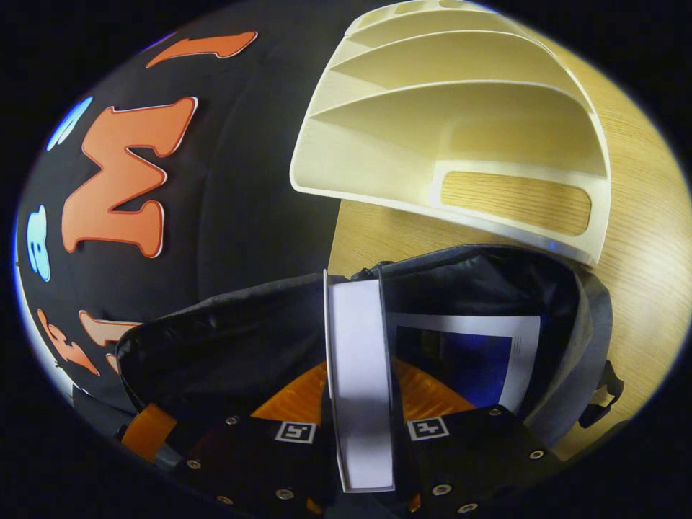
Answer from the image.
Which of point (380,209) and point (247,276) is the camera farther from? Point (247,276) lies farther out.
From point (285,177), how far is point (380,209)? I'd say 220 mm.
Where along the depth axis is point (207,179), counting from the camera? Approximately 364 mm.
